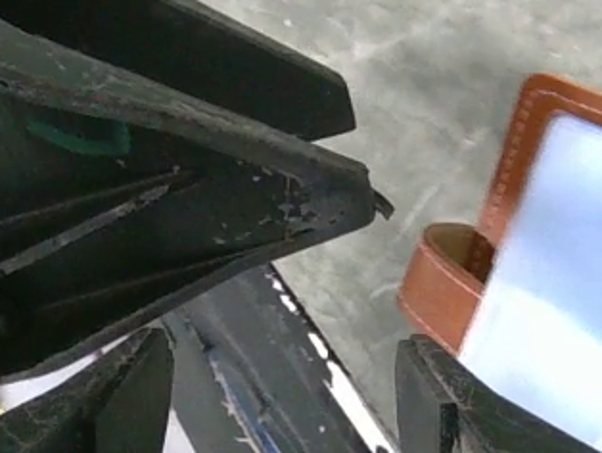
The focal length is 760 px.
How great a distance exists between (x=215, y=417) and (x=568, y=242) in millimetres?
215

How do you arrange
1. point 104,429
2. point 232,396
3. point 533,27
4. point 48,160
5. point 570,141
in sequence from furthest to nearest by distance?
point 232,396
point 533,27
point 570,141
point 48,160
point 104,429

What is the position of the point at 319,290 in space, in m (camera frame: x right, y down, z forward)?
(0.006, 0.023, 0.265)

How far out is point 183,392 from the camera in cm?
35.5

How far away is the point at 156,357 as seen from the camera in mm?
136

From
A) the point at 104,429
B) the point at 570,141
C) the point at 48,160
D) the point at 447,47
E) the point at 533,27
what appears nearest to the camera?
the point at 104,429

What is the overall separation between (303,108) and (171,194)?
0.159 ft

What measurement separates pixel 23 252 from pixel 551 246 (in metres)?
0.103

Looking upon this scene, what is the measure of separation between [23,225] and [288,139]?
0.164 feet

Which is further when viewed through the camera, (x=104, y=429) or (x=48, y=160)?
(x=48, y=160)

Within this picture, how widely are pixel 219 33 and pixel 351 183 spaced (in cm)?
4.7

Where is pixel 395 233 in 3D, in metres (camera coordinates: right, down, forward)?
(0.029, 0.002, 0.229)

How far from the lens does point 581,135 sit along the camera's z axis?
0.149m

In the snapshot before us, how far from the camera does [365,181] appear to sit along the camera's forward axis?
14.5cm

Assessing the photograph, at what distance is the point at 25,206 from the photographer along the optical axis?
13.5 centimetres

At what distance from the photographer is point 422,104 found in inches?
8.41

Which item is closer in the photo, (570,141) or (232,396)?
(570,141)

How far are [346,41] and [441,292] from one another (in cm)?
9.8

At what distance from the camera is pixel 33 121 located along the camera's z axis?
0.126 metres

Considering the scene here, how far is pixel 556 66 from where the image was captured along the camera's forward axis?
17.6 centimetres

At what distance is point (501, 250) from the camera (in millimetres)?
166

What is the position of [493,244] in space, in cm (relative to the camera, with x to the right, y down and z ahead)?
(4.4, 0.4, 17.0)

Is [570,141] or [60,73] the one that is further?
[570,141]
